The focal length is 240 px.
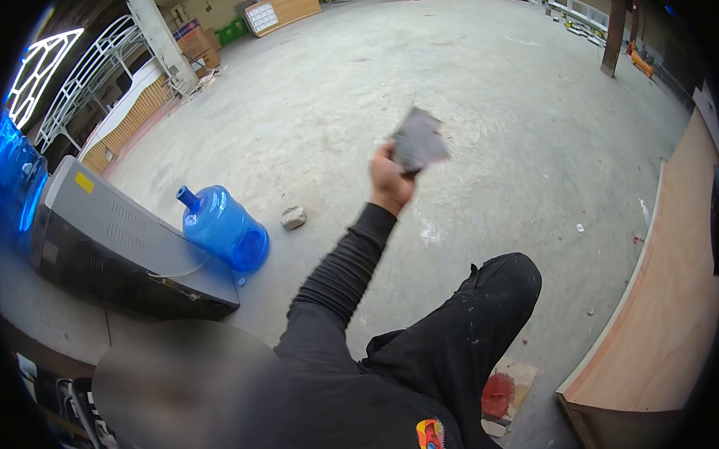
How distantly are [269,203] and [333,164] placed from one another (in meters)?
0.396

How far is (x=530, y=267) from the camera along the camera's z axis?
36.1cm

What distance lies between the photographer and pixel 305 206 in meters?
1.152

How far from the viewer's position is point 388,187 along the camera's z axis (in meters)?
0.402

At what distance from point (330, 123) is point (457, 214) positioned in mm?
958

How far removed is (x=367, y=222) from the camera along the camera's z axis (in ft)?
1.317

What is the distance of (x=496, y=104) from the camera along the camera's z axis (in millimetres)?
1240

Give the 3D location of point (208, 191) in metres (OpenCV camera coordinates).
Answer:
(-0.592, -0.128, 0.811)

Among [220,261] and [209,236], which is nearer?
[209,236]

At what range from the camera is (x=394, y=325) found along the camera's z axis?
2.600ft

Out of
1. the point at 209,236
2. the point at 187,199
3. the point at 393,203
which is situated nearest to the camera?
the point at 393,203

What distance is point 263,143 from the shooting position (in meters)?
1.467

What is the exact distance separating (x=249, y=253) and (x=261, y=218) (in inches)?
8.86

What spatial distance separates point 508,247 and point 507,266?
0.559 m

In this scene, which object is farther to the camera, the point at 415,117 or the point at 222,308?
the point at 222,308

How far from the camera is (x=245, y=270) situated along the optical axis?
101.0 centimetres

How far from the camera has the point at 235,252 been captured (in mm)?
1034

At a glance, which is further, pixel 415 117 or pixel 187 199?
pixel 187 199

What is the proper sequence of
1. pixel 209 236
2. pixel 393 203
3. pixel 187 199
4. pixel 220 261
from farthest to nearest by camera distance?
pixel 220 261, pixel 209 236, pixel 187 199, pixel 393 203

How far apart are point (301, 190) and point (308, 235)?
0.884 feet

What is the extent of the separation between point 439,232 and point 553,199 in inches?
24.27

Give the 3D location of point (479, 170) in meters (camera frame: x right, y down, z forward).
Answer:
(0.569, -0.253, 1.029)

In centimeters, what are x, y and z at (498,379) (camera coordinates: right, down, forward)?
(46.0, 51.6, 58.3)
